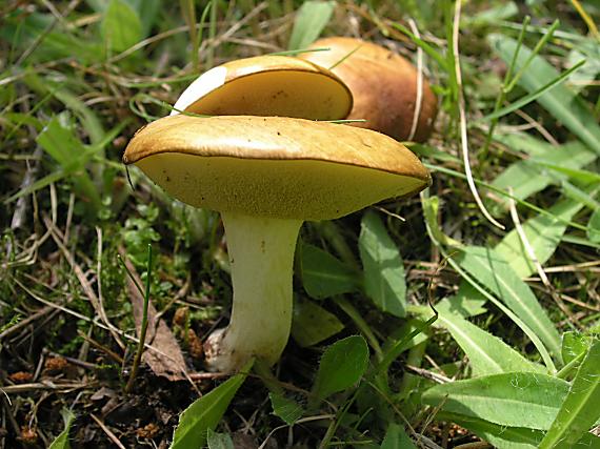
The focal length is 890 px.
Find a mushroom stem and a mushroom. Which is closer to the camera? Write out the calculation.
Mushroom stem: pixel (257, 290), depth ≈ 25.7 cm
Mushroom: pixel (268, 201), depth ≈ 23.0 cm
Compare the depths: 23.0 < 25.7
Closer to the camera: mushroom
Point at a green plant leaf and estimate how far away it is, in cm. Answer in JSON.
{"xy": [503, 399], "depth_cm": 24.6}
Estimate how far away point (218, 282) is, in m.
0.292
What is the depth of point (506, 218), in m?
0.320
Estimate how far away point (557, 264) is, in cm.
30.9
